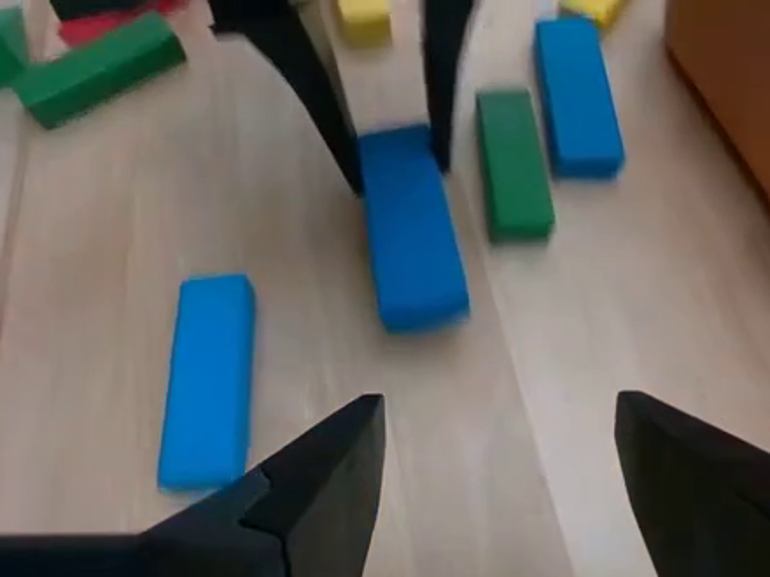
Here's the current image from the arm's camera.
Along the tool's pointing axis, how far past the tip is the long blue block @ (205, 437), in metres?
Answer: 0.061 m
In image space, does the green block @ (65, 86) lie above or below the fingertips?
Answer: Above
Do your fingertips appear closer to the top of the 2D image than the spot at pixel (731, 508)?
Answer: Yes
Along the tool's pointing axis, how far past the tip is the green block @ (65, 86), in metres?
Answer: 0.176 m
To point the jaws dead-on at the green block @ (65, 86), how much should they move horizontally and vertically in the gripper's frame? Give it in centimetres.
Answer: 18.1 cm to the left; 6.4 cm up
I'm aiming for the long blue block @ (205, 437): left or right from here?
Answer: Left
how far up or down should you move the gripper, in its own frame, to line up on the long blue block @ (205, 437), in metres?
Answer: 0.045 m down
